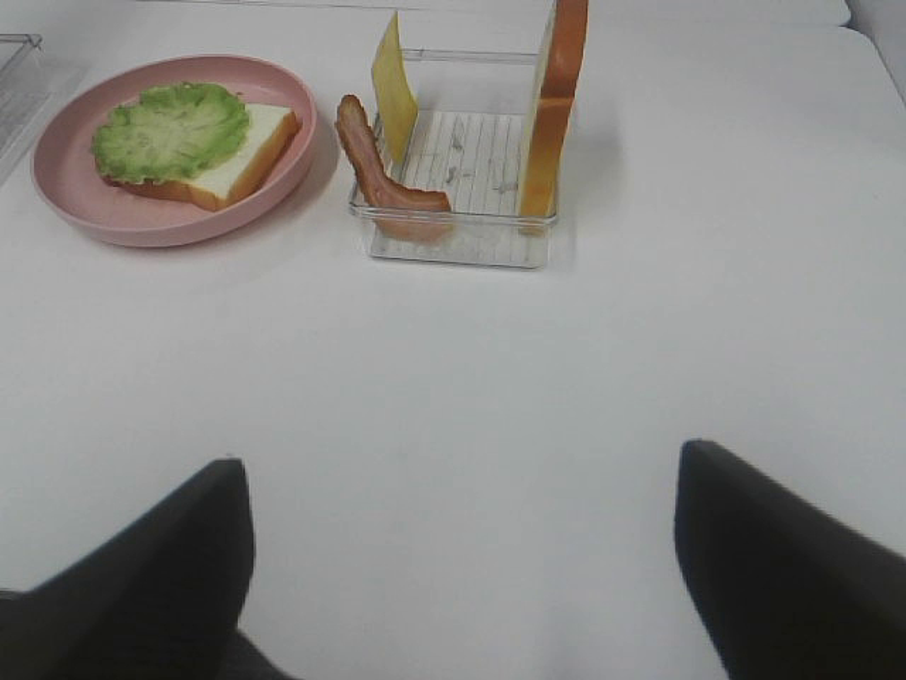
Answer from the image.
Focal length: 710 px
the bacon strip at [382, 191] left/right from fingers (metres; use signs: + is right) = -0.039
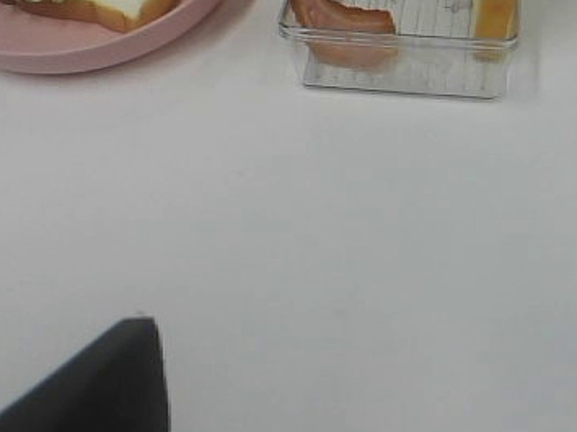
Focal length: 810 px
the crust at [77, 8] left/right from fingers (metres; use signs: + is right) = -0.187
